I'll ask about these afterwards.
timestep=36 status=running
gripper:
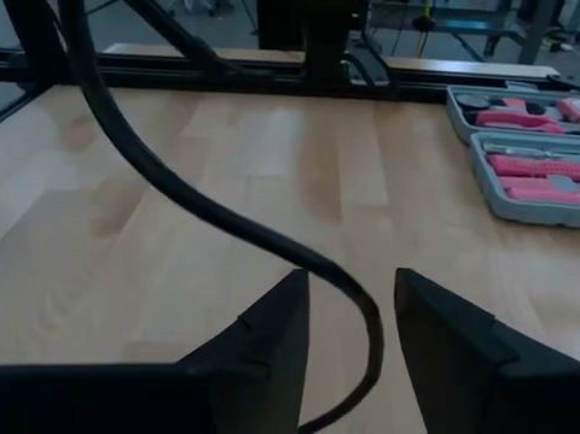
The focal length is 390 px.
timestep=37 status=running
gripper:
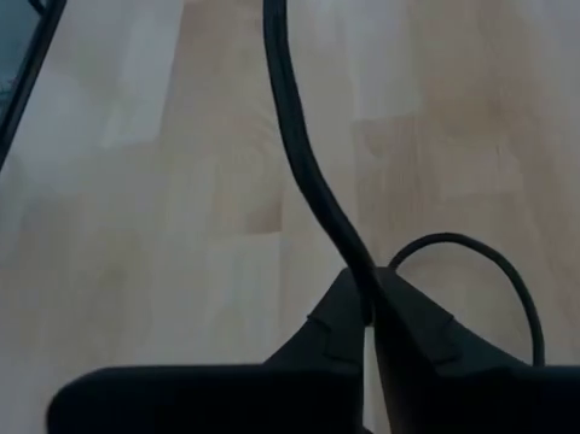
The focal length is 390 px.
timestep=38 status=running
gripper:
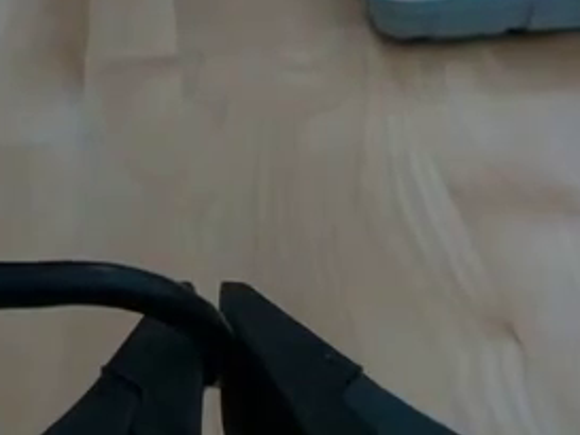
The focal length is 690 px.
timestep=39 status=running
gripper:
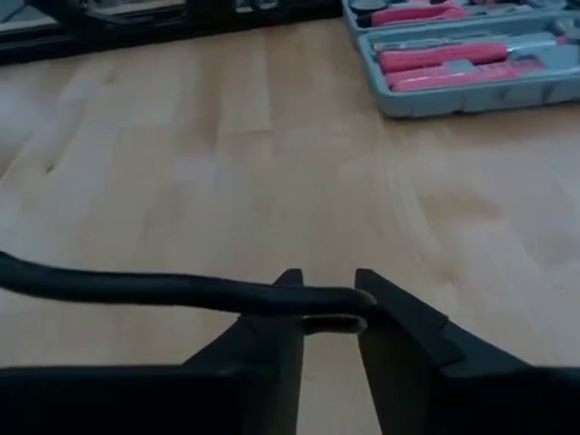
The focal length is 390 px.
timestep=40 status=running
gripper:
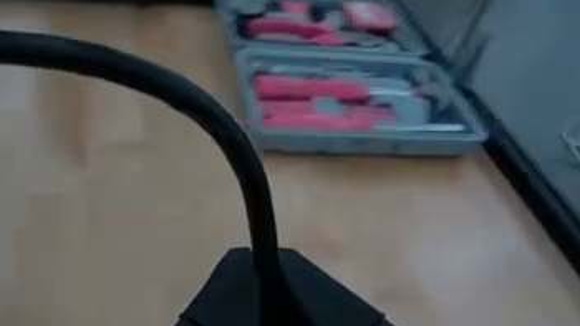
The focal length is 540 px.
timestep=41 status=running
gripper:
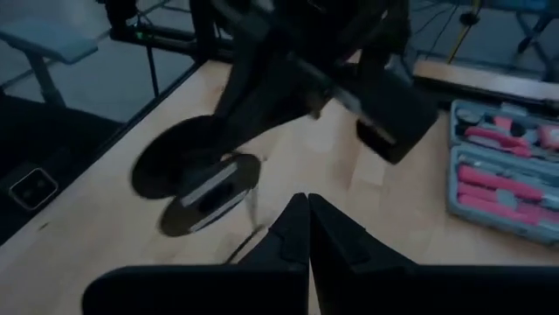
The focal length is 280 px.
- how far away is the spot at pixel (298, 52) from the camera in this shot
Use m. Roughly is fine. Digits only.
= 0.17
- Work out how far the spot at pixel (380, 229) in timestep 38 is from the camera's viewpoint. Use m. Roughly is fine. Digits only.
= 0.24
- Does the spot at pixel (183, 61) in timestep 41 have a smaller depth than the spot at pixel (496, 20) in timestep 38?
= no
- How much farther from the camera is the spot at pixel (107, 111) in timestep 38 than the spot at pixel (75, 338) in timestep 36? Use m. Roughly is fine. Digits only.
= 0.04
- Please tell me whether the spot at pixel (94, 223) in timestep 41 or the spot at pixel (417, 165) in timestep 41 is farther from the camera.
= spot at pixel (417, 165) in timestep 41
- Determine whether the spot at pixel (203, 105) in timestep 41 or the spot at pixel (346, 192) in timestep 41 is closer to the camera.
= spot at pixel (346, 192) in timestep 41
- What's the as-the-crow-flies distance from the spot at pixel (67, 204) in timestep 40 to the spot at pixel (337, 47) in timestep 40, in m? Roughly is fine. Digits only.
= 0.31
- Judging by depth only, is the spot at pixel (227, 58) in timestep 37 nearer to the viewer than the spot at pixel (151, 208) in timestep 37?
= no
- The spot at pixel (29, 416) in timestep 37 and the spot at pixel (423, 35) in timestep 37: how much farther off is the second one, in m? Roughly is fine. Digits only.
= 0.04
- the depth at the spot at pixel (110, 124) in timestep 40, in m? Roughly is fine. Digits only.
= 0.41
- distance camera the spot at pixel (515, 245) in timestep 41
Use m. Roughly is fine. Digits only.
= 0.35
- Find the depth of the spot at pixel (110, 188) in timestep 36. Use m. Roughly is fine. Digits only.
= 0.36
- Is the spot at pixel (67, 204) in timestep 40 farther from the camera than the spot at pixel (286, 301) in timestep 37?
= yes
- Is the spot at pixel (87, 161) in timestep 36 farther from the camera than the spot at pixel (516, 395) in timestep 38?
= yes
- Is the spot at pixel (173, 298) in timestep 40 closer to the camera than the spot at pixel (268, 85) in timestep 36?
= yes
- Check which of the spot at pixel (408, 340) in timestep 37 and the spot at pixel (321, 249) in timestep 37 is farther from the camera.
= spot at pixel (321, 249) in timestep 37
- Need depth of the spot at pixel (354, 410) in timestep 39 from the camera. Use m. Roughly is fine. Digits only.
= 0.16
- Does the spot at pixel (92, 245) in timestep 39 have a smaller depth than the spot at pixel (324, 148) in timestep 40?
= yes
